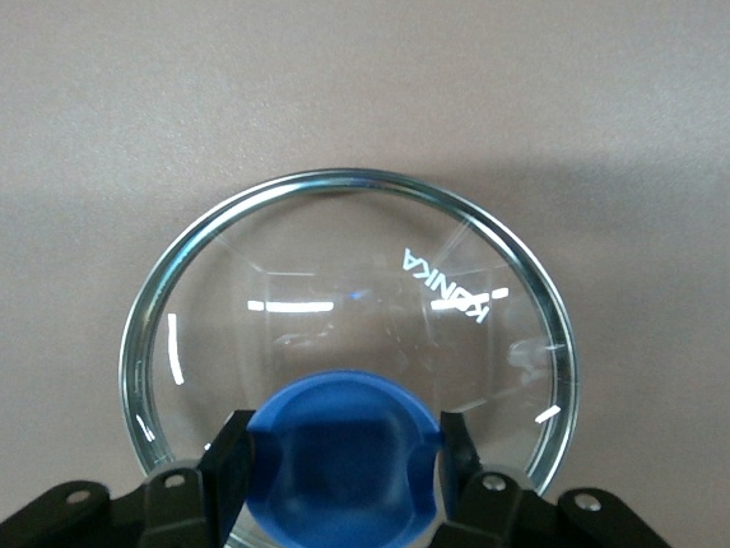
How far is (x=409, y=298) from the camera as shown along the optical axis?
0.650 ft

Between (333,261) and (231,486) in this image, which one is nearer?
(231,486)

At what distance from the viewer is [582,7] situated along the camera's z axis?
188mm

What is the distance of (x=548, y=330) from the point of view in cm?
18.9

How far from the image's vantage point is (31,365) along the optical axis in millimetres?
217

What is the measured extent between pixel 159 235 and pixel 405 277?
10.3 centimetres

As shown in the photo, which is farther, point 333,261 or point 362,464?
point 333,261

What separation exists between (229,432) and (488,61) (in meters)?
0.164

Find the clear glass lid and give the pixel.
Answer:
[349, 340]

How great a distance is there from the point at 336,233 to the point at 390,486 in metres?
0.096

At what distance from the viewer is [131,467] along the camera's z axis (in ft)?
0.742

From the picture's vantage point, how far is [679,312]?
211 millimetres

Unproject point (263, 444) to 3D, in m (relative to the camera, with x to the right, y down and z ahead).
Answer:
(-0.028, 0.047, 0.137)

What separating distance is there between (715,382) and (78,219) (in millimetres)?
285

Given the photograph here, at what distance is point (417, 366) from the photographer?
203 millimetres

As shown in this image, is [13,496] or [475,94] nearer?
[475,94]

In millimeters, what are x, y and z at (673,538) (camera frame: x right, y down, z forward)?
(147, 127, 232)

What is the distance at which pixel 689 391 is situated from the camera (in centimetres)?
21.8
